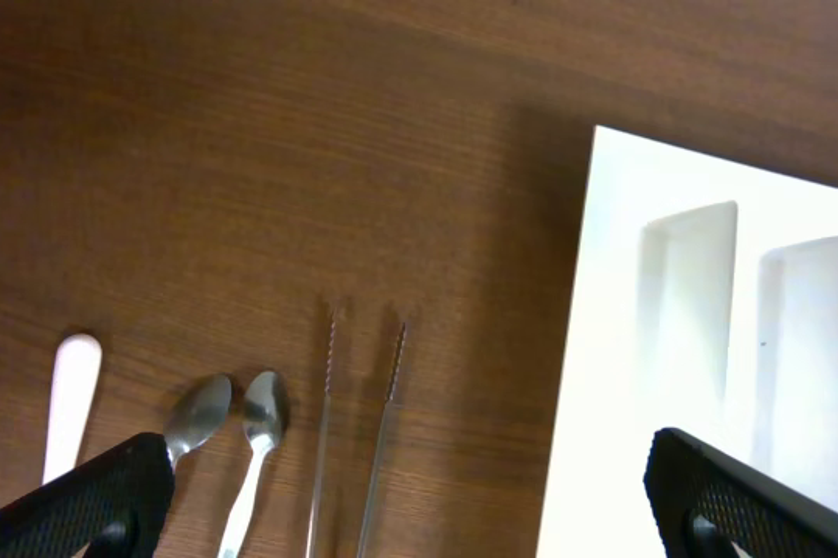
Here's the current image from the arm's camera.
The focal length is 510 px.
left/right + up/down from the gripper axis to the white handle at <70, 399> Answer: 18.3 centimetres to the left, 10.3 centimetres down
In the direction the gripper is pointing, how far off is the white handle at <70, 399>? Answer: 14.0 centimetres
